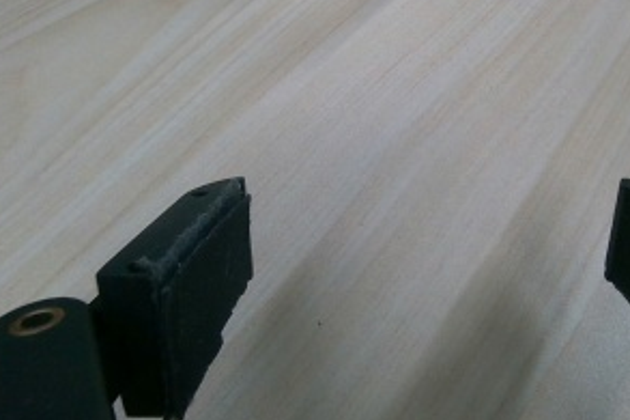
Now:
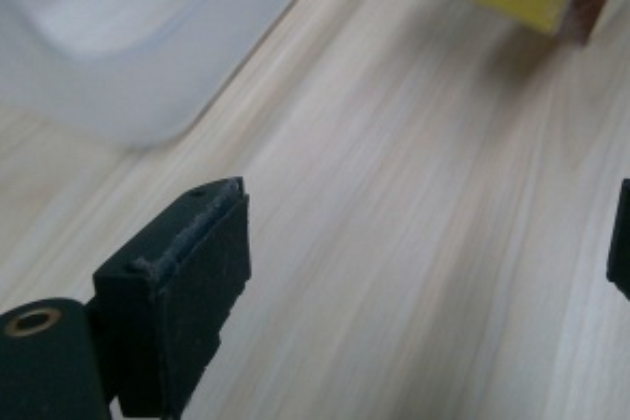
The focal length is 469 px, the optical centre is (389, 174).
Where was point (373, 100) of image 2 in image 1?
out of view
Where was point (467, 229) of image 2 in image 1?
[607, 116]
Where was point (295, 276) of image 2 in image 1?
[417, 125]
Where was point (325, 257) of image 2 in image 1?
[450, 113]
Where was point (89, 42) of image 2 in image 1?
out of view
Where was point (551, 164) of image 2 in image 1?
out of view
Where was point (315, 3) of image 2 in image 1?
out of view
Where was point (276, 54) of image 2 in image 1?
out of view
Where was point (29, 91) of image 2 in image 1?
out of view
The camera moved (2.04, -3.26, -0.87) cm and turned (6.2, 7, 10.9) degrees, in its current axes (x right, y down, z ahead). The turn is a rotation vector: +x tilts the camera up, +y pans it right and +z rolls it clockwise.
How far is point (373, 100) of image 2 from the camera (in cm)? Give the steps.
Match in image 1: out of view, so can't triangulate
Depth by eye ≈ 19.9 cm
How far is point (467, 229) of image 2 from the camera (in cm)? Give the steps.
Match in image 1: (607, 116)
Lens distortion: small
Without the rotation = (607, 116) rotated by (-6.2, -7, -10.9) degrees = (530, 136)
Shift in y = 136 - 229 = -93 px
Pixels from centre = 136 - 174 = -38 px
Depth = (focal length × move down - pixels from centre × move ahead) / shift = (469 × (-3.26) - (-38) × (-0.87)) / (-93) = (-1528.94 - 33.06) / (-93) = -1562 / (-93) = 16.8 cm
